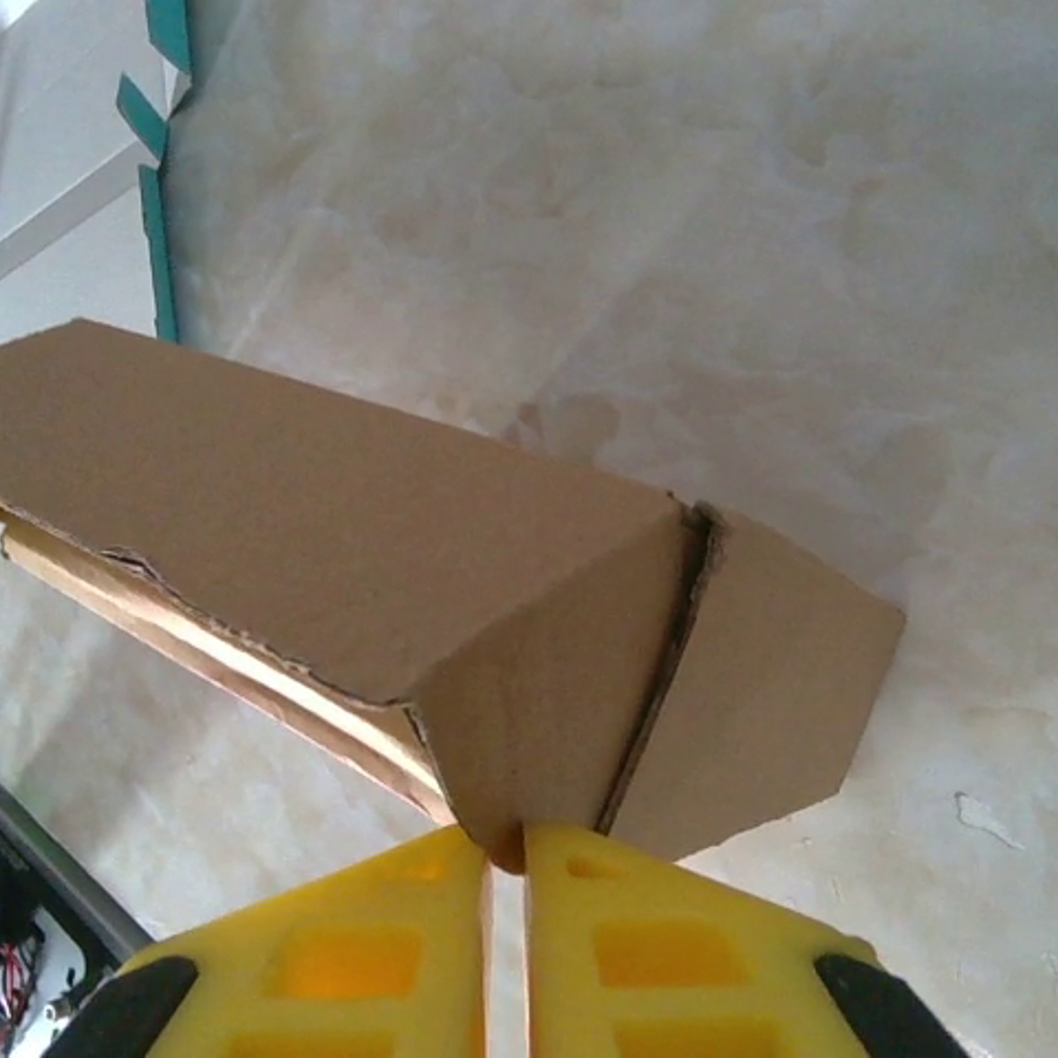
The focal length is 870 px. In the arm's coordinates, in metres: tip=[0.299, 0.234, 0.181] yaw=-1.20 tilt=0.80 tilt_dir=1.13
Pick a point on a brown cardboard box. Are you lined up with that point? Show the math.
Brown cardboard box: at (525, 638)
Where the gripper would land, going straight down: (678, 796)
Error right in the image: about 0.008 m (as if seen from straight overhead; perspective puts the point's pixel left of the landing spot)
Error up in the image: about 0.025 m
Image right, in the arm's axes = (cos(yaw), sin(yaw)) = (cos(-1.20), sin(-1.20)) = (0.362, -0.932)
Image up, in the arm's axes = (-sin(yaw), cos(yaw)) = (0.932, 0.362)
Move = error right * image right + error up * image up = 0.008 * (0.362, -0.932) + 0.025 * (0.932, 0.362) = (0.026, 0.002) m
Goal = tip + move = (0.299, 0.234) + (0.026, 0.002) = (0.325, 0.236) m
Distance to move = sqrt(0.026^2 + 0.002^2) = 0.026 m
Lined up (within 0.02 m)? 0.026 >= 0.02, so no
